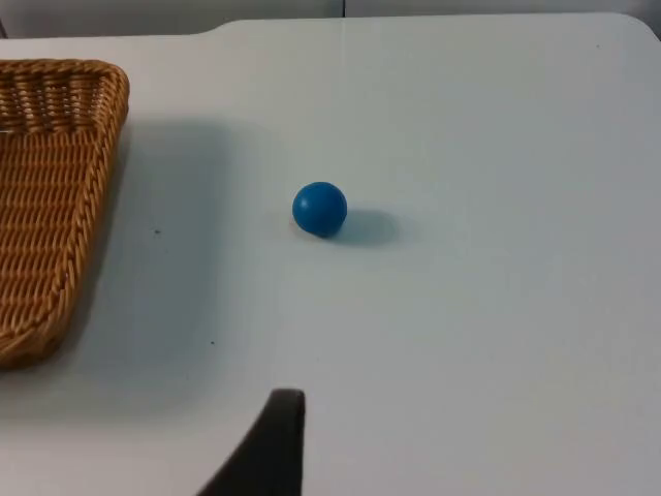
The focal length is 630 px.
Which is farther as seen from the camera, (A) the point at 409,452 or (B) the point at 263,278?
(B) the point at 263,278

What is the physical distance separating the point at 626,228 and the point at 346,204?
0.773ft

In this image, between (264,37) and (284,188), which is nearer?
(284,188)

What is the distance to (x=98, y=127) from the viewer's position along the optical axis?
0.57 m

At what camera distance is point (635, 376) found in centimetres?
43.8

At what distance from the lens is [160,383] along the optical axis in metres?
0.43

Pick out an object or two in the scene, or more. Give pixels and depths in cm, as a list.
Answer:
- small blue round ball (318, 209): 49.1 cm

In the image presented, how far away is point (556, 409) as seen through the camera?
0.42 m

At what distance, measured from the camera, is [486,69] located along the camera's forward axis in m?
0.68

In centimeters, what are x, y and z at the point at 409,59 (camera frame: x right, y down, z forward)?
(8.7, -22.6, 69.1)

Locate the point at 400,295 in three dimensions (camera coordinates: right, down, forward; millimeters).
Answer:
(54, 22, 482)

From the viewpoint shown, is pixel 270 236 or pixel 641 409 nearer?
pixel 641 409

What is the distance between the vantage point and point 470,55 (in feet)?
2.30

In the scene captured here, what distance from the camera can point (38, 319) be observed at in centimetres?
41.1

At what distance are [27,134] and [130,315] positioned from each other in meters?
0.23

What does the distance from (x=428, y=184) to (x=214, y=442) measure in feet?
0.96

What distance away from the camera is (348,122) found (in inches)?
24.33

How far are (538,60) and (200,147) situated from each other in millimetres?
382
